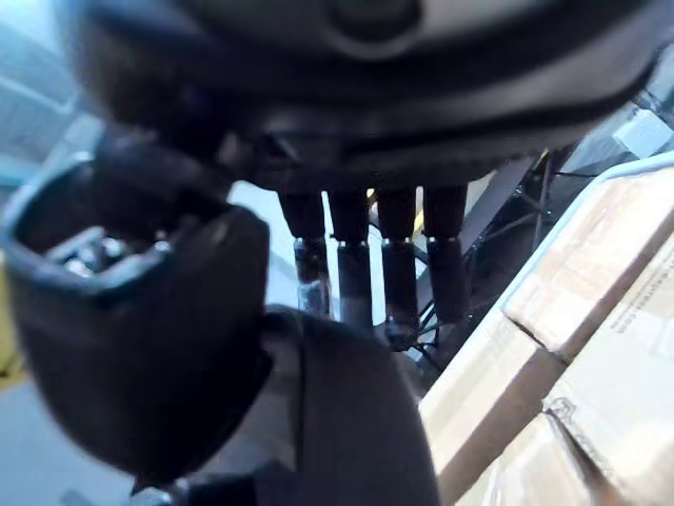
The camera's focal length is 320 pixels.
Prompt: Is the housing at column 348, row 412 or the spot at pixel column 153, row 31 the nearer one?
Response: The spot at pixel column 153, row 31

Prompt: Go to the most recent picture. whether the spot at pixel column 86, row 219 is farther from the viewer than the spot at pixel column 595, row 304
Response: No

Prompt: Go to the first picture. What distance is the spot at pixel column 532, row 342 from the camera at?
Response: ~12.3 inches

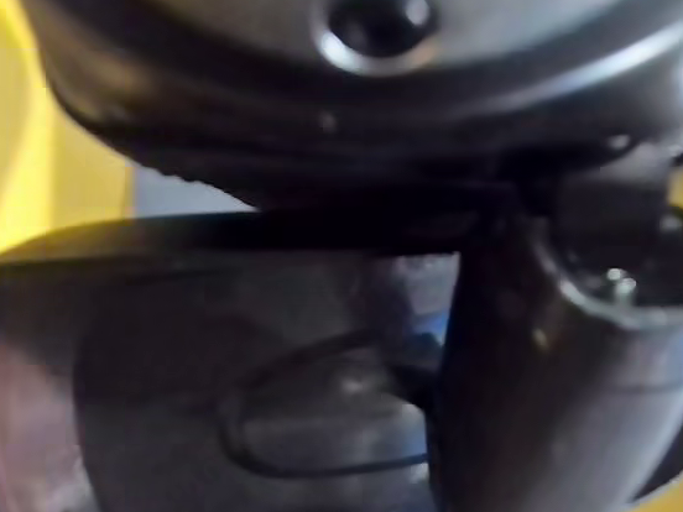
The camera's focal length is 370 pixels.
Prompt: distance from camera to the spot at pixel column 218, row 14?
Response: ~1.7 inches

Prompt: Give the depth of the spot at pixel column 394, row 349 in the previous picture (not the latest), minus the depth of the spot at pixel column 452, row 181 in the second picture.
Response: 2.5 inches

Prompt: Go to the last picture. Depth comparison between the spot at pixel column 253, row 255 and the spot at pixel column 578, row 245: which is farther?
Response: The spot at pixel column 253, row 255

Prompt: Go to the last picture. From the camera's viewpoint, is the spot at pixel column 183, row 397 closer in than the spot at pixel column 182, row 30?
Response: No

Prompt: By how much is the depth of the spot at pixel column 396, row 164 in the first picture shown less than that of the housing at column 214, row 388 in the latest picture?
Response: 0.8 inches

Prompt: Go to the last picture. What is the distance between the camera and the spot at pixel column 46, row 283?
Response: ~3.0 inches

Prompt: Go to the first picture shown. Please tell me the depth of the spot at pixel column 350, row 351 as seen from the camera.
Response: ~2.6 inches

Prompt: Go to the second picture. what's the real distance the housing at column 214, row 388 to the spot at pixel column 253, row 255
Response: ~1.3 inches

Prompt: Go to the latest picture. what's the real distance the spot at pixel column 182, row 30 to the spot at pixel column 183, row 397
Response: ~2.7 inches

